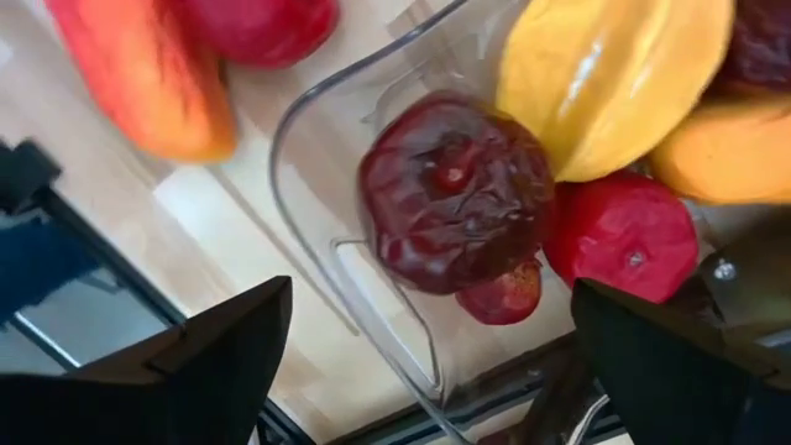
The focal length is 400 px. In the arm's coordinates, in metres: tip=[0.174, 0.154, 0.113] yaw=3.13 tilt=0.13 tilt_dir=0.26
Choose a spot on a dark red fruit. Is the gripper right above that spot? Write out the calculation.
Dark red fruit: pixel (455, 192)
Spot straight below the gripper: (439, 249)
Offset right in the picture ≈ 0.004 m
Offset up in the picture ≈ 0.019 m
Picture right, in the arm's axes = (cos(yaw), sin(yaw)) = (cos(3.13), sin(3.13)) = (-1.000, 0.012)
Picture up, in the arm's axes = (-sin(yaw), cos(yaw)) = (-0.012, -1.000)
Move = offset right × picture right + offset up × picture up = 0.004 × (-1.000, 0.012) + 0.019 × (-0.012, -1.000) = (-0.004, -0.019) m
New position = tip + move = (0.174, 0.154) + (-0.004, -0.019) = (0.170, 0.135) m
Distance to move = √((-0.004)² + (-0.019)²) = 0.019 m
Lined up (within 0.02 m)? 0.019 < 0.02, so yes
